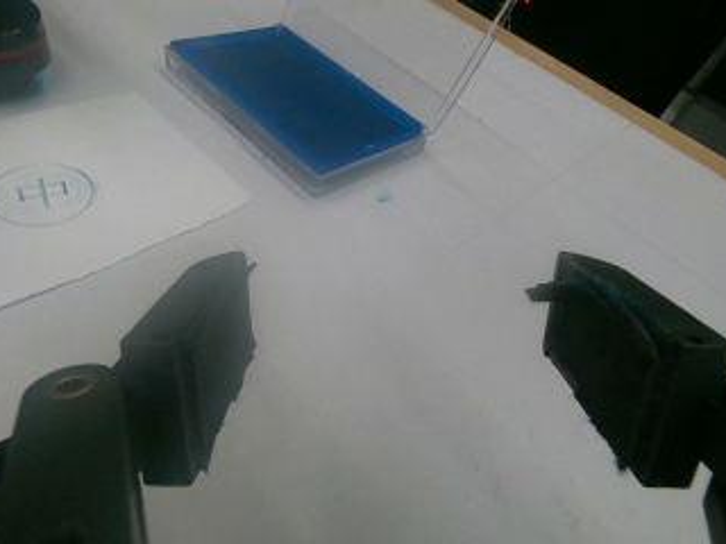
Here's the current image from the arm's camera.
farther of the spot at pixel (577, 35) and the spot at pixel (150, 234)	the spot at pixel (577, 35)
distance from camera to the spot at pixel (695, 313)	26 centimeters
depth at the spot at pixel (656, 329)	7 centimeters
sensor-to-spot at pixel (110, 85) distance	27 centimeters
